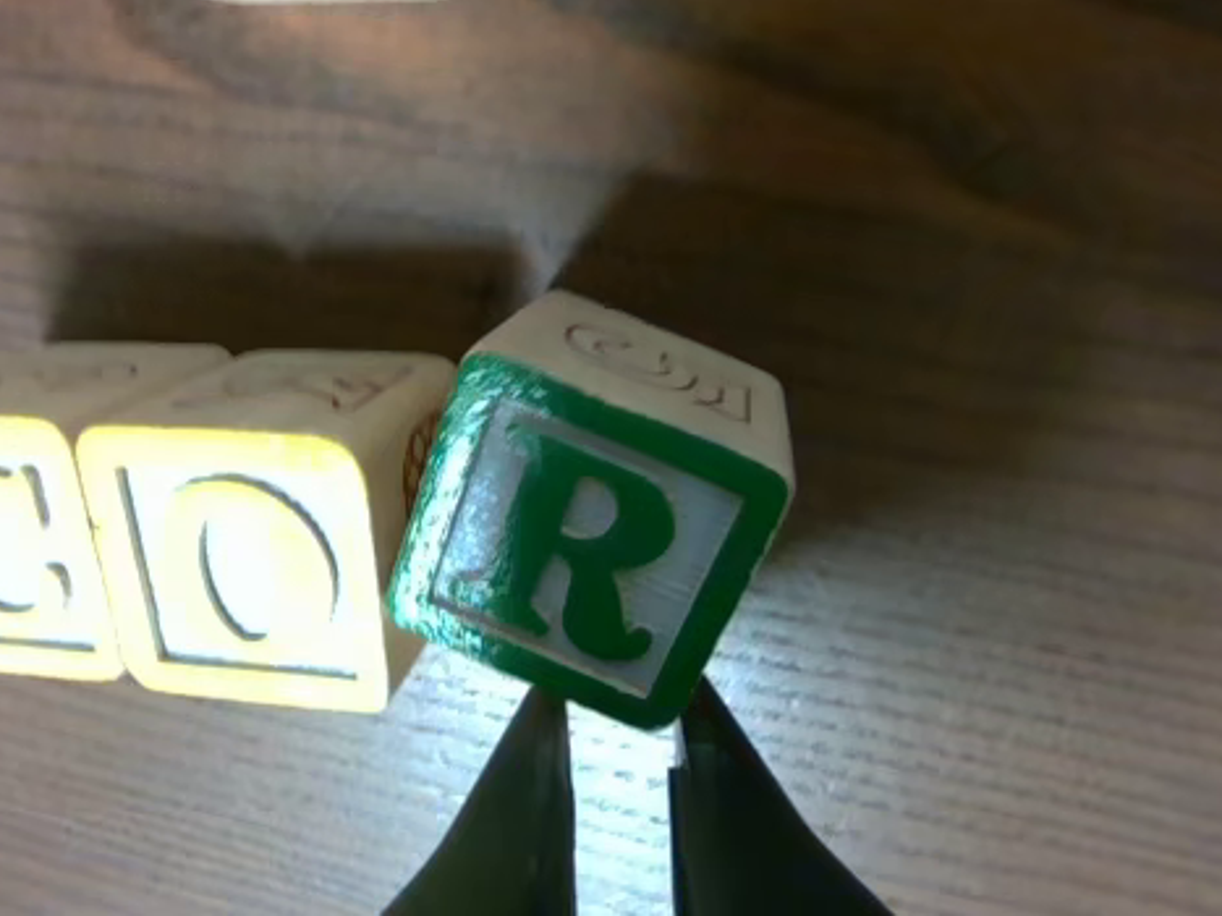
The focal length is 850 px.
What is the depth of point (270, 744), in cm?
13.0
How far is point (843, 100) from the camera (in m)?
0.088
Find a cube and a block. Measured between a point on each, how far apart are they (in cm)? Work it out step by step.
Cube: pixel (252, 472), depth: about 7.9 cm
Block: pixel (608, 485), depth: about 7.2 cm
Gap in the image plane: about 3.3 cm
Depth gap = 7.9 - 7.2 = 0.7 cm
Straight-line distance = sqrt(gap in the image plane^2 + depth gap^2) = sqrt(3.3^2 + 0.7^2) = 3.4 cm
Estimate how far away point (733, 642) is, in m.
0.110
